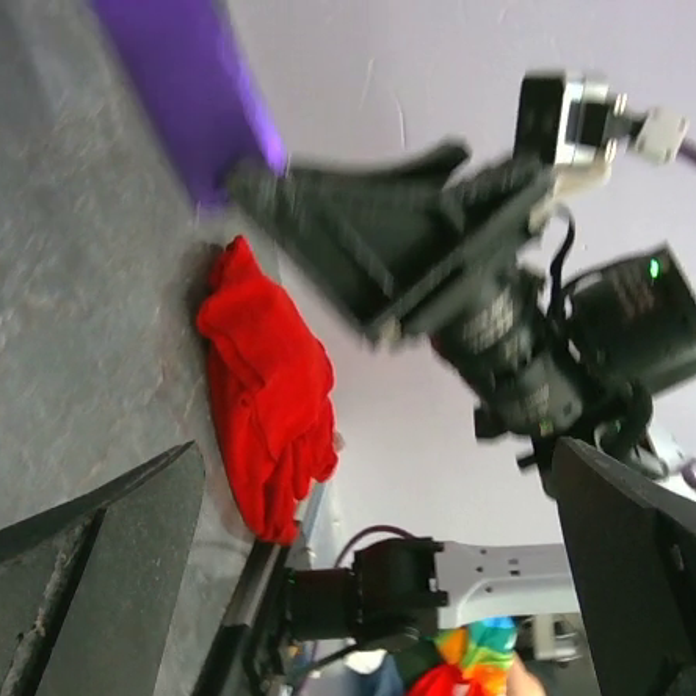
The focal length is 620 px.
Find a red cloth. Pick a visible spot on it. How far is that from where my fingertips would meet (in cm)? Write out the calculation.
Where the fingertips would meet: at (376, 455), depth ≈ 14.9 cm
Red cloth: at (268, 364), depth ≈ 46.9 cm
Ahead = object depth − fingertip depth = 46.9 − 14.9 = 32.0 cm
Right of the fingertips ≈ -8.6 cm
Down from the fingertips ≈ -3.0 cm
Straight-line distance = √(ahead² + right² + down²) = √(32.0² + (-8.6)² + (-3.0)²) = 33.3 cm
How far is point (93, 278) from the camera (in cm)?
32.0
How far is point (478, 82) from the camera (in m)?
0.683
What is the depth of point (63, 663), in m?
0.086
